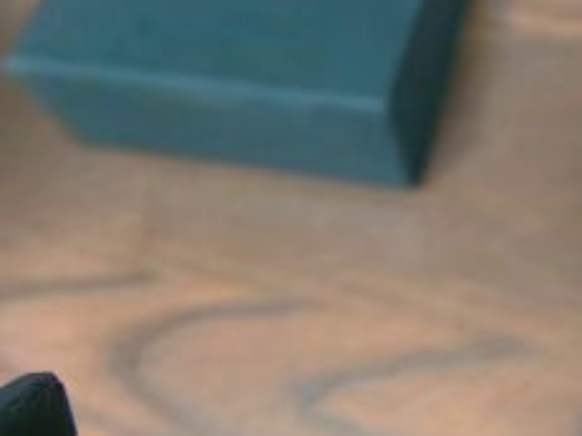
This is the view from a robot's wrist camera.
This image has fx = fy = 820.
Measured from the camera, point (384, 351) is 16.0 inches away.
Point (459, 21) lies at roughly 18.8 inches from the camera.
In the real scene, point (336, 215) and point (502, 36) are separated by 5.8 inches, point to point.
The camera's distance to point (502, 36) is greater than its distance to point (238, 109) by 2.4 inches.
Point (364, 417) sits 15.6 inches from the camera.
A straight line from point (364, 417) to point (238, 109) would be 6.2 inches long.
